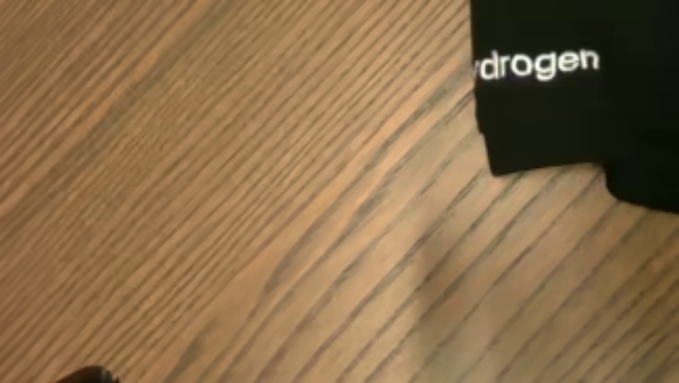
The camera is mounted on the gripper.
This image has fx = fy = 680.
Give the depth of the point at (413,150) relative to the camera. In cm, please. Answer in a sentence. The point at (413,150) lies at roughly 23.8 cm from the camera.
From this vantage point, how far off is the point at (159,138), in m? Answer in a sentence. Looking through the camera, the point at (159,138) is about 0.270 m away.
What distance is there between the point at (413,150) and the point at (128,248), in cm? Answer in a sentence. The vector from the point at (413,150) to the point at (128,248) has a length of 11.8 cm.
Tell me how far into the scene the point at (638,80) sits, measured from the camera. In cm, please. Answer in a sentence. The point at (638,80) has a depth from the camera of 20.2 cm.
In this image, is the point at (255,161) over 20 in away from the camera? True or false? False
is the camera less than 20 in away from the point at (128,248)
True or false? True
